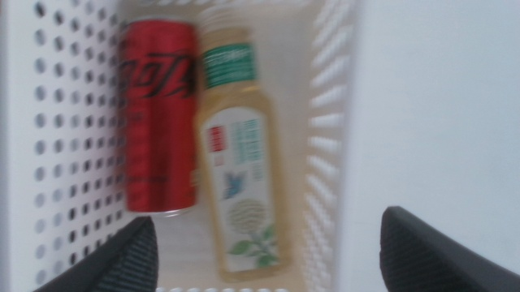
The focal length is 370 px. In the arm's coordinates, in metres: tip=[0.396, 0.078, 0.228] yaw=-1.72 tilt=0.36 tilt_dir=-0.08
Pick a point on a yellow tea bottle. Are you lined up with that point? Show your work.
Yellow tea bottle: pixel (240, 169)
Going straight down, the gripper lands at: (272, 190)
Error right in the image: about -0.020 m
Error up in the image: about 0.014 m
Image right, in the arm's axes = (cos(yaw), sin(yaw)) = (cos(-1.72), sin(-1.72)) = (-0.149, -0.989)
Image up, in the arm's axes = (-sin(yaw), cos(yaw)) = (0.989, -0.149)
Move = error right * image right + error up * image up = -0.020 * (-0.149, -0.989) + 0.014 * (0.989, -0.149) = (0.017, 0.018) m
New position = tip + move = (0.396, 0.078) + (0.017, 0.018) = (0.413, 0.096) m
Length of the move = sqrt(0.017^2 + 0.018^2) = 0.025 m
Lined up (within 0.02 m)? 0.025 >= 0.02, so no
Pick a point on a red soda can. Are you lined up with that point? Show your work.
Red soda can: pixel (158, 122)
Going straight down, the gripper lands at: (272, 190)
Error right in the image: about -0.074 m
Error up in the image: about 0.048 m
Image right, in the arm's axes = (cos(yaw), sin(yaw)) = (cos(-1.72), sin(-1.72)) = (-0.149, -0.989)
Image up, in the arm's axes = (-sin(yaw), cos(yaw)) = (0.989, -0.149)
Move = error right * image right + error up * image up = -0.074 * (-0.149, -0.989) + 0.048 * (0.989, -0.149) = (0.058, 0.066) m
New position = tip + move = (0.396, 0.078) + (0.058, 0.066) = (0.454, 0.144) m
Length of the move = sqrt(0.058^2 + 0.066^2) = 0.088 m
Lined up (within 0.02 m)? 0.088 >= 0.02, so no
